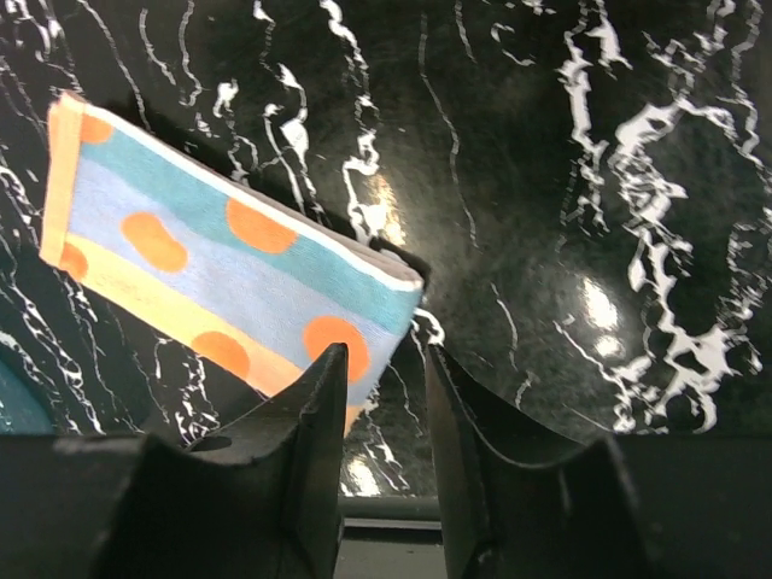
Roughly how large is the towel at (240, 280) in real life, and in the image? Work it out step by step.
Real size ≈ 24.9 cm
Edges: (49, 182), (390, 357)
Apparent size = √((390 − 49)² + (357 − 182)²) = 383 px
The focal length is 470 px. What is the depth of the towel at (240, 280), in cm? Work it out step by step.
Distance from the camera = focal length × real size / apparent size = 470 × 24.9 / 383 = 30.6 cm
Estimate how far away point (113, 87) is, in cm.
28.8
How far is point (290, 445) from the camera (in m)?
0.074
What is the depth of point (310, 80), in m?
0.247
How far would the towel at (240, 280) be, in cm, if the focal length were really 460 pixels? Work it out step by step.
Distance from the camera = focal length × real size / apparent size = 460 × 24.9 / 383 = 29.9 cm
